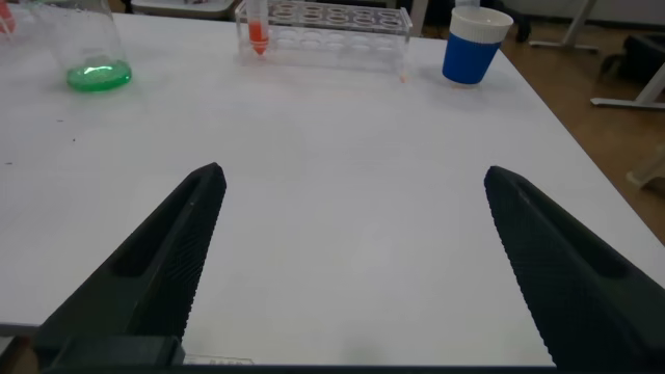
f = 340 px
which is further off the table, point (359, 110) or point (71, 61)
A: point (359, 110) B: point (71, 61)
B
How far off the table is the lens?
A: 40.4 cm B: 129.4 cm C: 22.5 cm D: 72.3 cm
C
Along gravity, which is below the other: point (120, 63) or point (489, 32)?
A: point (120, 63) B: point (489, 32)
A
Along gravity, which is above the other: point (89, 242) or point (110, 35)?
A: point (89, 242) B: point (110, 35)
B
